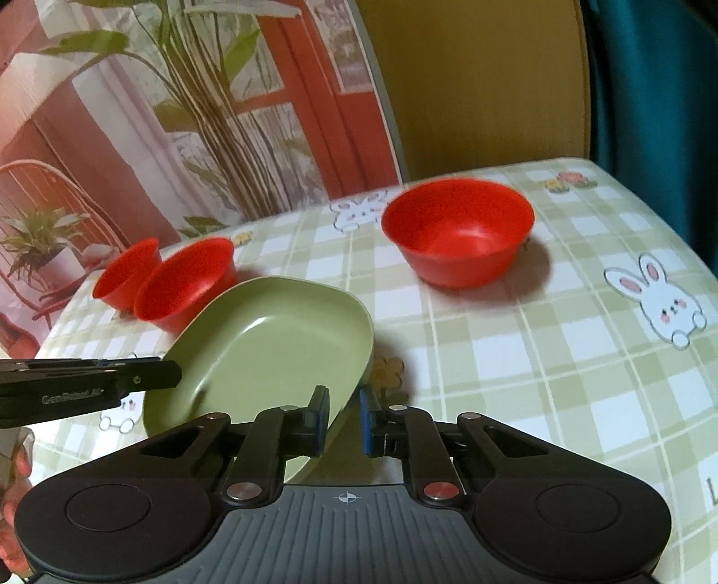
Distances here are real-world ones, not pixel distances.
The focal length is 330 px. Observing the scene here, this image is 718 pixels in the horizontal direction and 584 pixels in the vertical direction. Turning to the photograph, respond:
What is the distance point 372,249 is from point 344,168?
187mm

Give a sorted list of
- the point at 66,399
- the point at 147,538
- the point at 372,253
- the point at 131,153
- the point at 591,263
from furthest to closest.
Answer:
the point at 131,153
the point at 372,253
the point at 591,263
the point at 66,399
the point at 147,538

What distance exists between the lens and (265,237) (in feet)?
1.354

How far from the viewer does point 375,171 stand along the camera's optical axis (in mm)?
443

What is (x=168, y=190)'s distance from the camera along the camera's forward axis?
0.480m

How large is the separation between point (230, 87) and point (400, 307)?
0.367 m

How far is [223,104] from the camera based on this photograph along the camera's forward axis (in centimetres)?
37.6

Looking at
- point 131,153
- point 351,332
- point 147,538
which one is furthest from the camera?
point 131,153

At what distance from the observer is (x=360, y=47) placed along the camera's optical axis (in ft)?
1.039

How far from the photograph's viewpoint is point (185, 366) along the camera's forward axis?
0.215 metres

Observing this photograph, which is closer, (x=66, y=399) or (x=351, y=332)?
(x=66, y=399)

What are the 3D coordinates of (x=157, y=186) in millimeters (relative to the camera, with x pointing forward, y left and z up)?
(472, 310, 214)

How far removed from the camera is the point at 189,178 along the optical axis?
46.8 centimetres

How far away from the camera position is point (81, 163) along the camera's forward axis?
0.402 meters

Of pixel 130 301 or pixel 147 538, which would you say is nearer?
pixel 147 538

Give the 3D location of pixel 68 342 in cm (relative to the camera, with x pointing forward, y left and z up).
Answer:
(40.7, 43.9, -4.3)

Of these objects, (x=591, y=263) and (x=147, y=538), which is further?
(x=591, y=263)

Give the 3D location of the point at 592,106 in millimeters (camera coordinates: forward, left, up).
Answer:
(319, -362, 303)

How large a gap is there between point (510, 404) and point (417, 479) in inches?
5.97

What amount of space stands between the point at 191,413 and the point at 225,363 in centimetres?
4.4

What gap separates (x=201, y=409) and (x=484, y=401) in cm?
18.4

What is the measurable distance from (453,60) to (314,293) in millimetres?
370

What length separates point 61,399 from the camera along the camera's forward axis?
0.112m
